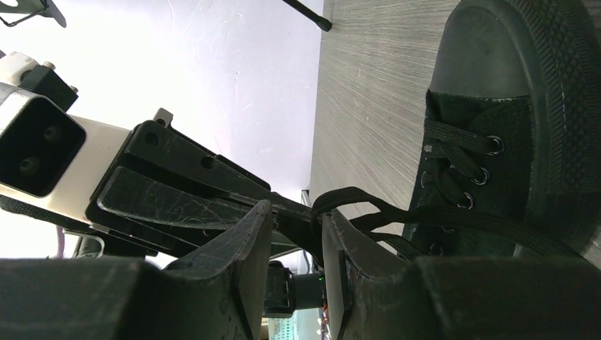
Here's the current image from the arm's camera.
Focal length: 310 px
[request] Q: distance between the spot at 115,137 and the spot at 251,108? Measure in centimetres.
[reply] 56.0
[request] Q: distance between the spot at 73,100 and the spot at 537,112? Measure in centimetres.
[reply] 21.9
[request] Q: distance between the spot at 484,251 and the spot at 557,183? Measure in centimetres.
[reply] 4.6
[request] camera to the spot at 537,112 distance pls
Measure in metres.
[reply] 0.118
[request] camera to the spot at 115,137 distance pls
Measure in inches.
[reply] 6.9
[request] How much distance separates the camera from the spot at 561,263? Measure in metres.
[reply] 0.034
